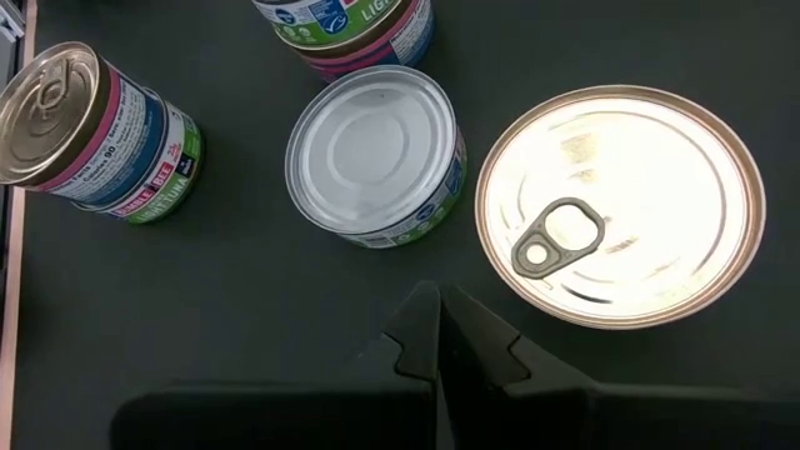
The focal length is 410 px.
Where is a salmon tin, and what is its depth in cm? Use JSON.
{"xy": [376, 154], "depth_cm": 18.2}
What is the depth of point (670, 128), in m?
0.13
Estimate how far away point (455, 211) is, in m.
0.20
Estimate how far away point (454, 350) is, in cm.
8.2
